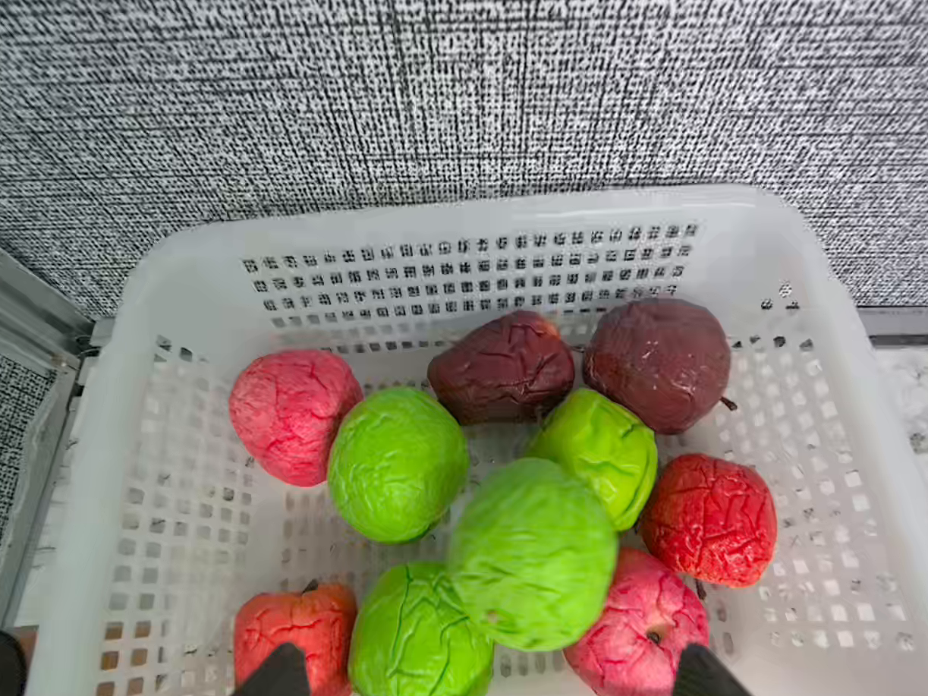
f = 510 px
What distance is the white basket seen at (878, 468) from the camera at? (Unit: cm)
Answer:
21.8 centimetres
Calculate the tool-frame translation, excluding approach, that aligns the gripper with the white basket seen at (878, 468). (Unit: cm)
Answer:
right 17.0 centimetres and down 4.2 centimetres
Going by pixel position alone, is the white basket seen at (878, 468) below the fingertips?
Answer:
no
